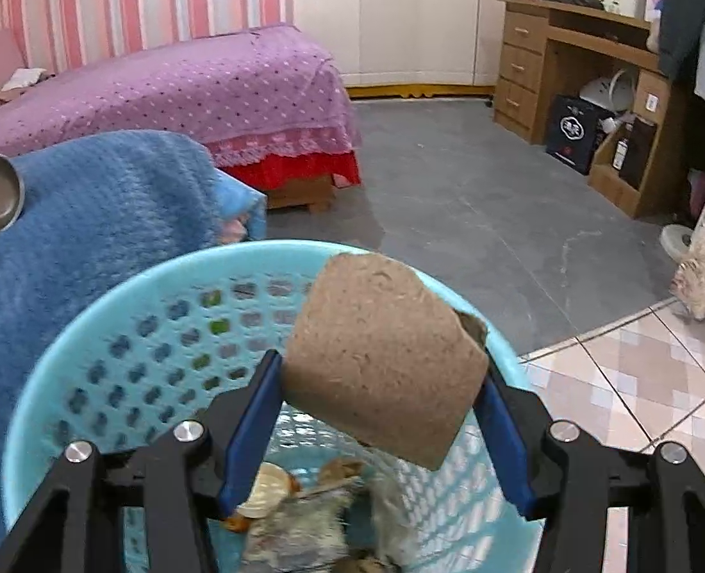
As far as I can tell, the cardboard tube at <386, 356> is 0.098 m from the camera.
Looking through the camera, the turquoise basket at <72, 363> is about 0.178 m away.
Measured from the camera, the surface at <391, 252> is 1.085 m away.
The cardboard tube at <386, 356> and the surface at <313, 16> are 2.400 m apart.
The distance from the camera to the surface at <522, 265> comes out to 1.025 m.
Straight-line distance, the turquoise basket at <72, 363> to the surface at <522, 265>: 1.059 m.
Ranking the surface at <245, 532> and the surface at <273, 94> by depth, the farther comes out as the surface at <273, 94>.
